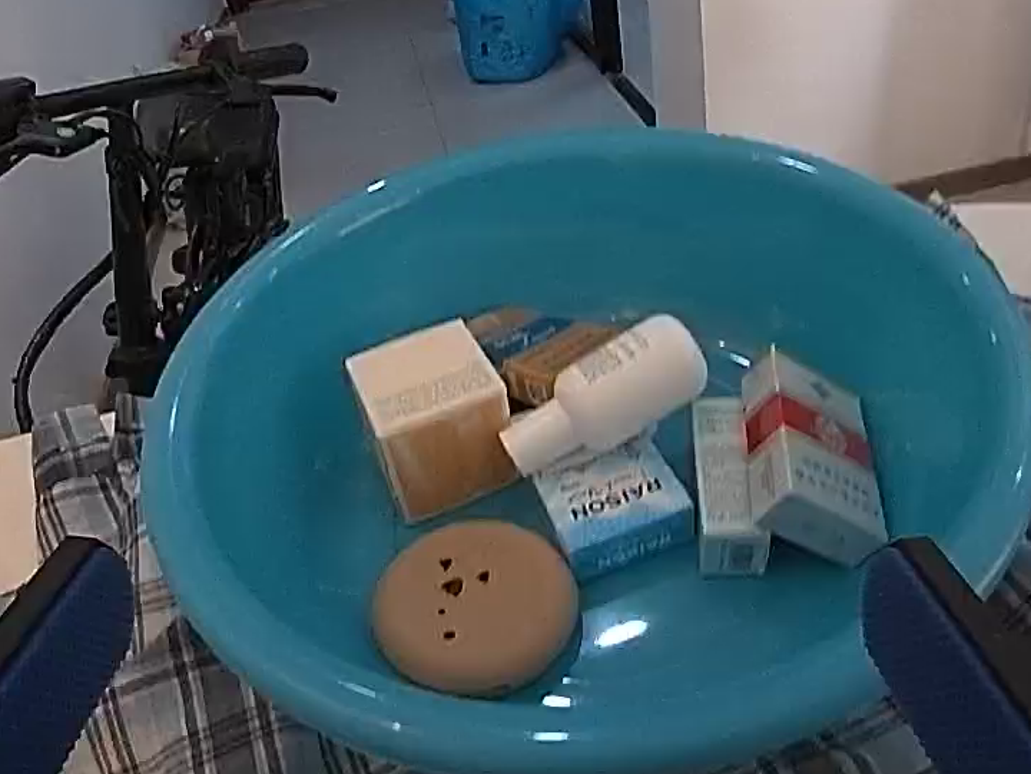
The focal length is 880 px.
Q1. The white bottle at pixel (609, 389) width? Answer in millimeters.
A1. 40 millimeters

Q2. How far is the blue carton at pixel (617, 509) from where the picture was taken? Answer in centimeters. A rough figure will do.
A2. 35 centimeters, roughly.

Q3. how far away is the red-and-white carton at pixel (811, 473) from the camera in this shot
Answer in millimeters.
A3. Close to 321 millimeters.

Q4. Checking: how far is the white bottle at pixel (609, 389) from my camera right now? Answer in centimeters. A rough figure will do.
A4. The white bottle at pixel (609, 389) sits about 36 centimeters away.

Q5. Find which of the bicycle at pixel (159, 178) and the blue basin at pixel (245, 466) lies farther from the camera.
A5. The bicycle is farther.

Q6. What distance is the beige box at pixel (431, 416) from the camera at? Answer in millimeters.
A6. That's 362 millimeters.

